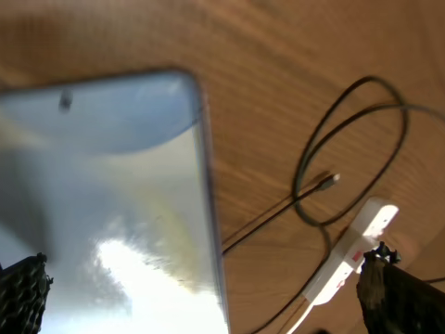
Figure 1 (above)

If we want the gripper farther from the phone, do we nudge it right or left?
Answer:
right
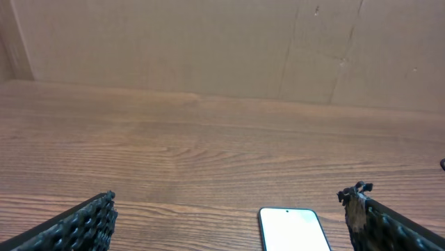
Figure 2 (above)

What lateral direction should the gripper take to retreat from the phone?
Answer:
left
